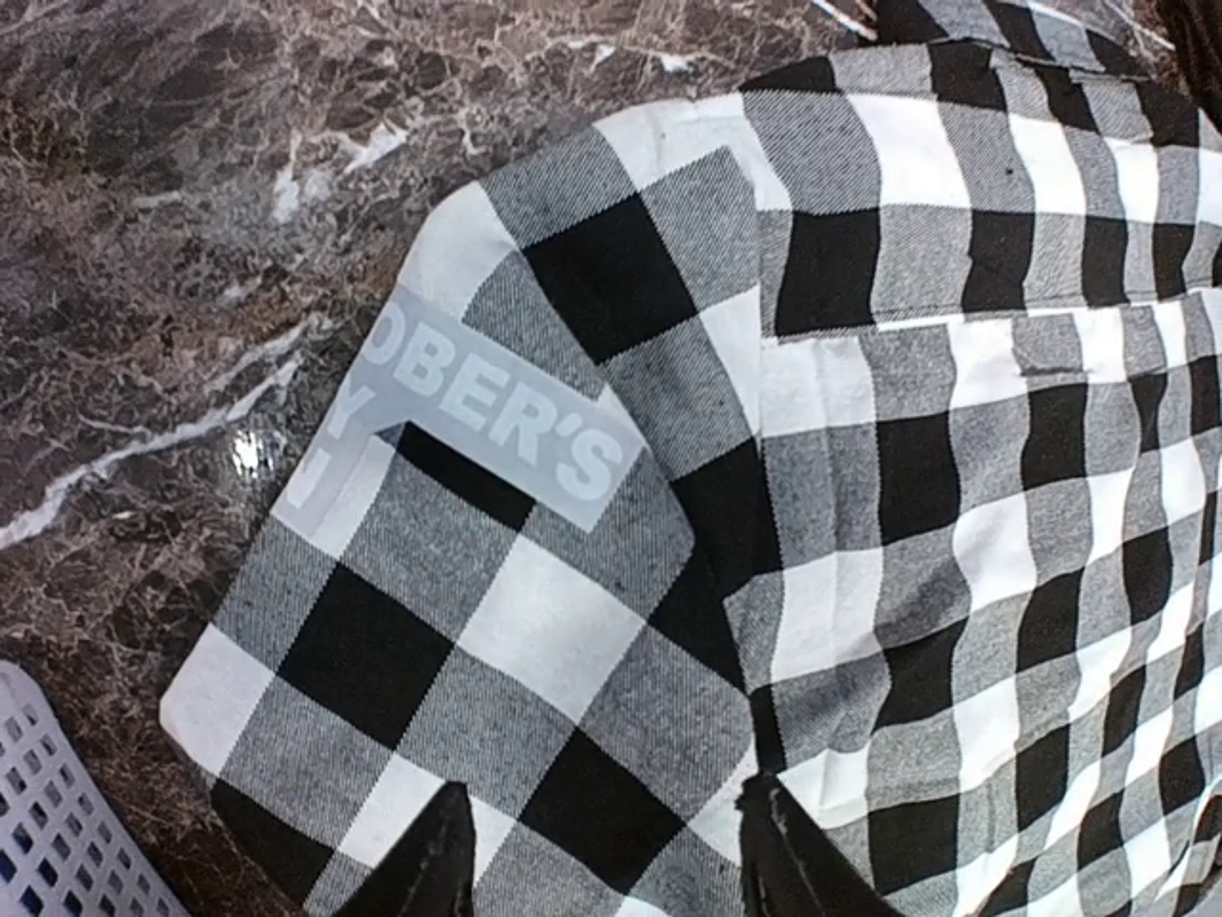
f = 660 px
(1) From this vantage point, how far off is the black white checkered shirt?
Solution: 19.7 cm
